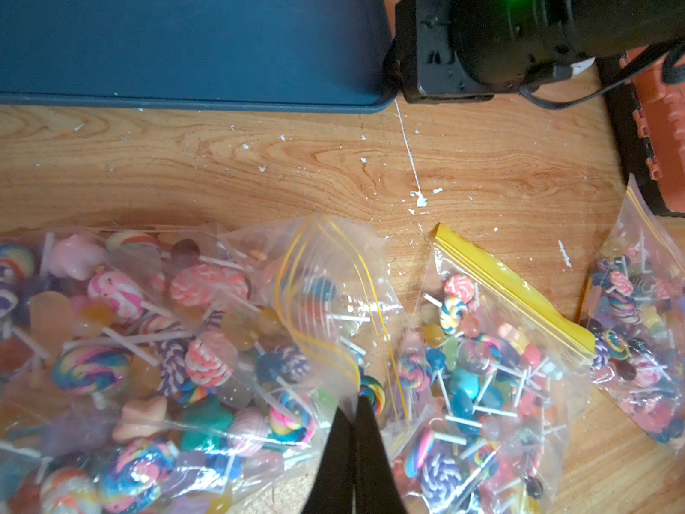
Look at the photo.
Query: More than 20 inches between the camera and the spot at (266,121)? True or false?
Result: false
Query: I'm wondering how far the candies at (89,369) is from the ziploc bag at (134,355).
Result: about 0.7 inches
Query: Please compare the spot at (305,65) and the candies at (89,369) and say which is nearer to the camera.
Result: the candies at (89,369)
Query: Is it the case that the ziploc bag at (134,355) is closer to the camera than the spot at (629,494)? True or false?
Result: true
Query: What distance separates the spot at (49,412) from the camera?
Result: about 5.2 inches
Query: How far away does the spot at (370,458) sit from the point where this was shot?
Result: about 2.7 inches
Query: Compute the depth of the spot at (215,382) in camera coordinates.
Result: about 5.9 inches
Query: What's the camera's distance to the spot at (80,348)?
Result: about 5.4 inches
